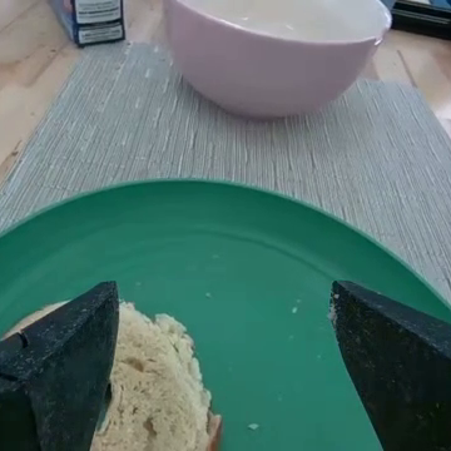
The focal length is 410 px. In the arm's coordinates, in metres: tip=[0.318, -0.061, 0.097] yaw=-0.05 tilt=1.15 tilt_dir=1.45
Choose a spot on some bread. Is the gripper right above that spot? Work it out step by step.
Bread: pixel (154, 375)
Where the gripper would land: (187, 402)
Gap right in the picture ≈ -0.012 m
Gap up in the picture ≈ 0.009 m
Picture right, in the arm's axes = (cos(yaw), sin(yaw)) = (cos(-0.05), sin(-0.05)) = (0.999, -0.050)
Picture up, in the arm's axes = (-sin(yaw), cos(yaw)) = (0.050, 0.999)
Move = gap right · picture right + gap up · picture up = -0.012 · (0.999, -0.050) + 0.009 · (0.050, 0.999) = (-0.012, 0.010) m
Goal = tip + move = (0.318, -0.061) + (-0.012, 0.010) = (0.306, -0.051) m
Distance to move = √((-0.012)² + 0.010²) = 0.016 m
Lined up (within 0.02 m)? 0.016 < 0.02, so yes
